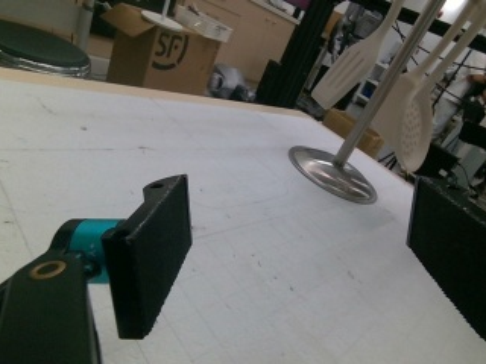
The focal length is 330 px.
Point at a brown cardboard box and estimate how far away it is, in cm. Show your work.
Position in the image: (163, 59)
Edge pixels: (113, 42), (211, 69)
Size in the image = √((211 - 113)² + (69 - 42)²) = 102 px
True size ≈ 56.0 cm
Depth = focal length · true size / size in the image = 330 · 56.0 / 102 = 181.2 cm
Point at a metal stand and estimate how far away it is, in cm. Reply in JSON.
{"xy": [325, 167], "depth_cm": 48.0}
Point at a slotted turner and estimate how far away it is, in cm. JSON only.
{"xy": [350, 69], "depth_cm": 46.6}
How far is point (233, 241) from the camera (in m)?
0.266
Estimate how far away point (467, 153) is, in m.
3.216
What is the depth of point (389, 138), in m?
0.445
